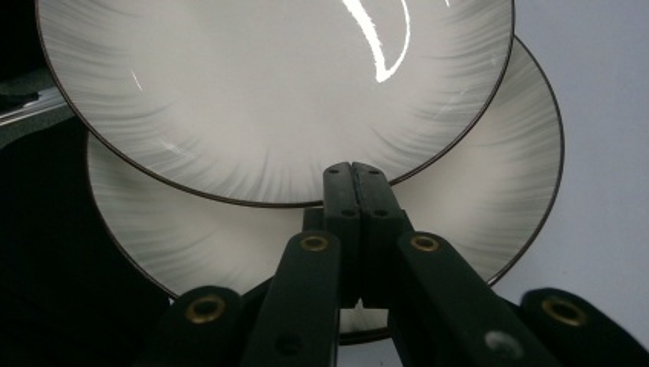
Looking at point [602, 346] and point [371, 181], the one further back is point [371, 181].
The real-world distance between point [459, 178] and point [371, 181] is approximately 5.0 cm.
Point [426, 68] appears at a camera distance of 16.0 cm.
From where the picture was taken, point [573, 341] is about 5.0 cm away.
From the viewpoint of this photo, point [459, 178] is 12.6 cm away.
